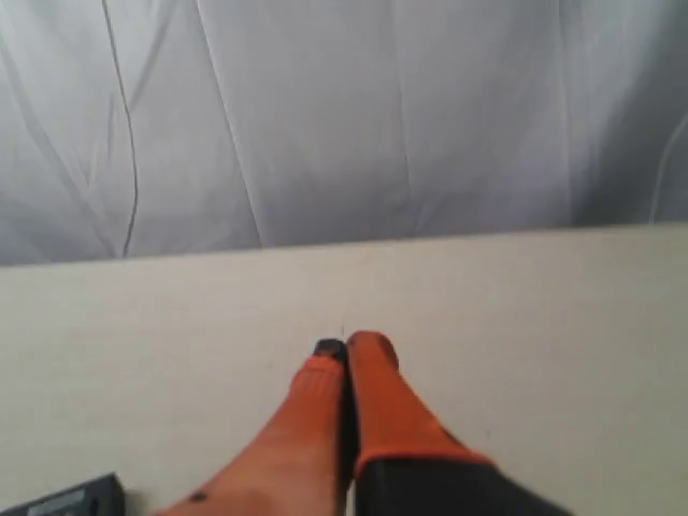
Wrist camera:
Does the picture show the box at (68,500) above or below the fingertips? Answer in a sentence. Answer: The box at (68,500) appears below the fingertips in the picture.
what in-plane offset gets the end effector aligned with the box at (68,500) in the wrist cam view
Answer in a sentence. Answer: The sideways and vertical offset from the gripper's axis to the box at (68,500) is 7.7 inches to the left and 9.3 inches down.
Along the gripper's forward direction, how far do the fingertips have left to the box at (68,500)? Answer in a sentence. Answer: In the gripper's forward direction, the gap from the tips to the box at (68,500) measures 7.6 inches.
